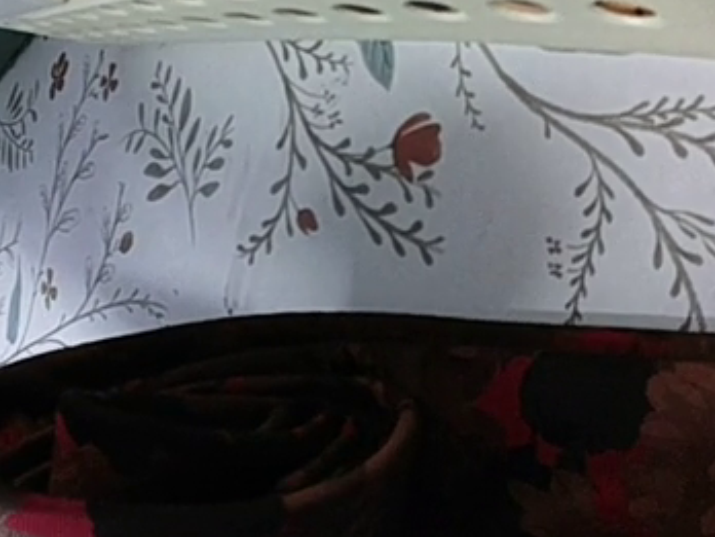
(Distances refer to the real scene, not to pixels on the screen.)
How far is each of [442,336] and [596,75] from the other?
4.9 centimetres

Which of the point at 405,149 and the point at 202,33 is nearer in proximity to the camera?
the point at 405,149

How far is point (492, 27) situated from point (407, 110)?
1.20 inches

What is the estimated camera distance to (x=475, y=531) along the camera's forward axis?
106 mm

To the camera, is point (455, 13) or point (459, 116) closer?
point (455, 13)

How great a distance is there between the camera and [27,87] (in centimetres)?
26.3

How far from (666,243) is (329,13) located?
0.214 feet

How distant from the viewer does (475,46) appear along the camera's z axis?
0.392 ft

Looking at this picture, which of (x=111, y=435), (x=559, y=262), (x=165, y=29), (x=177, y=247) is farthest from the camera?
(x=177, y=247)

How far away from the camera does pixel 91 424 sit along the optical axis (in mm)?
85

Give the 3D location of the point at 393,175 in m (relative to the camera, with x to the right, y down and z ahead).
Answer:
(0.007, -0.017, 0.130)

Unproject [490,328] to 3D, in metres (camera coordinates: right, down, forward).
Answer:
(0.021, 0.010, 0.111)

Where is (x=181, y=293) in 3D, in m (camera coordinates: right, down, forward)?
(-0.045, 0.006, 0.174)

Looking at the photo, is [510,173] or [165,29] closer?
[510,173]

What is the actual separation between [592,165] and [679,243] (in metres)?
0.02

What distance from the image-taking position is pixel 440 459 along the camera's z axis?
0.11 m

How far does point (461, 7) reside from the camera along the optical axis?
0.301ft

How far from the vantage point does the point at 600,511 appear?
3.58 inches

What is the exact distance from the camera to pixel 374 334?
124 millimetres

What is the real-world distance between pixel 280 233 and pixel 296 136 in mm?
21

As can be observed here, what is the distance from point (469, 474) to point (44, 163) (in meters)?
0.20

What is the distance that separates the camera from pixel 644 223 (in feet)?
0.32

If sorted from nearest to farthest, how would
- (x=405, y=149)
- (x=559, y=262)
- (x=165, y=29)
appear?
(x=559, y=262) → (x=405, y=149) → (x=165, y=29)
